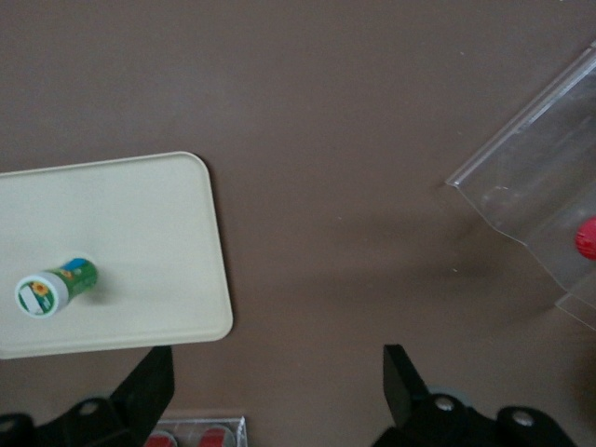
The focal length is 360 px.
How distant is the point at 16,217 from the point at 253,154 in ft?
1.137

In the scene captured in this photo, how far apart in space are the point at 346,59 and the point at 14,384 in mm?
682

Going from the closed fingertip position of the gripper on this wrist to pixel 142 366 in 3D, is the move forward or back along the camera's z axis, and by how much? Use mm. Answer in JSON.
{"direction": "back", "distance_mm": 35}

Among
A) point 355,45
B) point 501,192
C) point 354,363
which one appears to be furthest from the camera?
point 354,363

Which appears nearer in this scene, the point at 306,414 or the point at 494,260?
the point at 494,260

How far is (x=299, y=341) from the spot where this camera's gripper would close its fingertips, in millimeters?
382

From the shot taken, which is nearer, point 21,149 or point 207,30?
point 207,30

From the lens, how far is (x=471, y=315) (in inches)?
19.74

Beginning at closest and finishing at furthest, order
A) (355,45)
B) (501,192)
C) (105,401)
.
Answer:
(105,401) < (355,45) < (501,192)

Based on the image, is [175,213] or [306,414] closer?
[175,213]

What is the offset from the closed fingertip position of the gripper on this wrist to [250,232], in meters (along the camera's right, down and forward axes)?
(-0.061, -0.042, 0.334)

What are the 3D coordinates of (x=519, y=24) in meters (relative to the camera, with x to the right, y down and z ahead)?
(0.260, -0.239, 0.425)

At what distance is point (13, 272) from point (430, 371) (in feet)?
2.037

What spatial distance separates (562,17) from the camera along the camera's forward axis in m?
0.422

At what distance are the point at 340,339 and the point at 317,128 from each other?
0.297m

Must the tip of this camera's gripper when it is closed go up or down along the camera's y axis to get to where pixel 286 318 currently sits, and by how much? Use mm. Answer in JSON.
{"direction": "down", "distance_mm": 82}

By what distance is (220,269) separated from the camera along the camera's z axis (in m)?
0.498

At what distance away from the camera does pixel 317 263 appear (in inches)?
19.44

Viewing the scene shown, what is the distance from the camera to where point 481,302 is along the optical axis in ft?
1.630

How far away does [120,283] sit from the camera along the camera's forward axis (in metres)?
0.509

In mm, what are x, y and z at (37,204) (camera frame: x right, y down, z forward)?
(-365, -27, 490)

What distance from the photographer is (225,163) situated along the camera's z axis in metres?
0.471

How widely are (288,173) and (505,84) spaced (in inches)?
11.46

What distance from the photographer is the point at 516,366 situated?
515 millimetres

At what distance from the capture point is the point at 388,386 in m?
0.130

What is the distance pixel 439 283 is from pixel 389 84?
27.3 cm

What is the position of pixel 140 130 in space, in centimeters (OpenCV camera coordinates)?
(-21.2, -12.2, 46.6)
